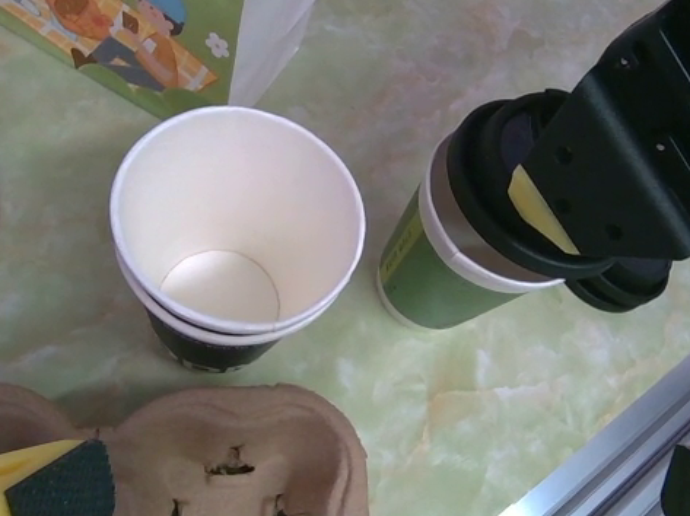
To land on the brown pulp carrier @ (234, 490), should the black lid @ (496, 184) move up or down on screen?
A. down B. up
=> A. down
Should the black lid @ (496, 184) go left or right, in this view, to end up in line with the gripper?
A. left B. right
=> A. left
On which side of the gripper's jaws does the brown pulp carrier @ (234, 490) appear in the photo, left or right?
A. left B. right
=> A. left
